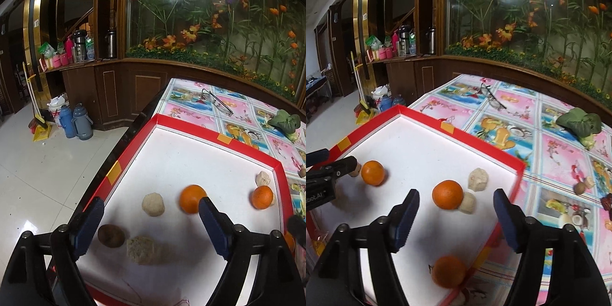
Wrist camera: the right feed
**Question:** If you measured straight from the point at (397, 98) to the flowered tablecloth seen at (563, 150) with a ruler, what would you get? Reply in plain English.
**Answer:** roughly 1.395 m

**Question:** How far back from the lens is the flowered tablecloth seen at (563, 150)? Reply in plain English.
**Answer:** 0.243 m or so.

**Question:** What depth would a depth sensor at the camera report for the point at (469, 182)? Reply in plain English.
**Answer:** Looks like 0.171 m.

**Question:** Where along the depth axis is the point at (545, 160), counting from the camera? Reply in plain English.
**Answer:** 0.222 m.

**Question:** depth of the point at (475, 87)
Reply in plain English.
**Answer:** I'd say 0.414 m.

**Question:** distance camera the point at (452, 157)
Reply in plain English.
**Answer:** That's 0.207 m.

